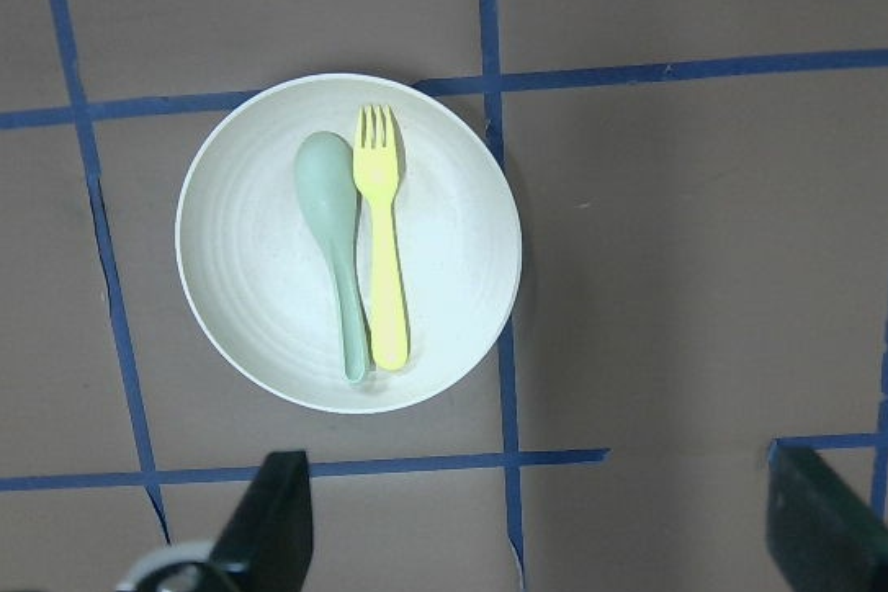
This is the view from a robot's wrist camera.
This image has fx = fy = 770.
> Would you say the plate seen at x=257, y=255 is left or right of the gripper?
left
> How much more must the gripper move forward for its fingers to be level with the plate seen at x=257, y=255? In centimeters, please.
about 30.2 cm
